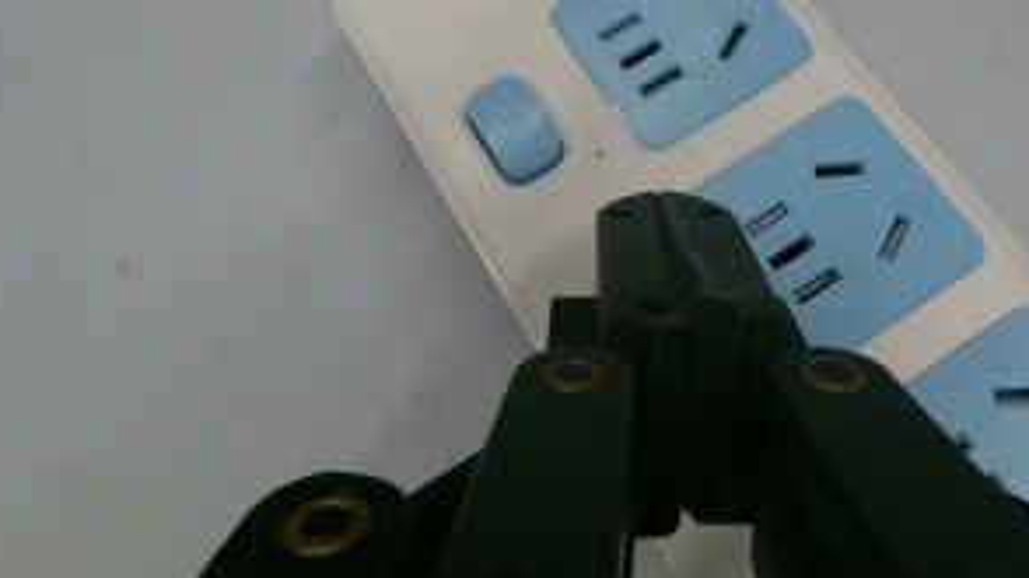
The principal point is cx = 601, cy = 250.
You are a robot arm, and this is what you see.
<question>Using a camera-centered coordinate system with x forward, y left, z up, where is the blue switch, in cm?</question>
<answer>(12.6, 1.5, 2.2)</answer>
<question>Estimate the offset from the camera to the power strip in cm, expressed along x forward, y left, z up.</question>
<answer>(13.1, 0.0, 3.3)</answer>
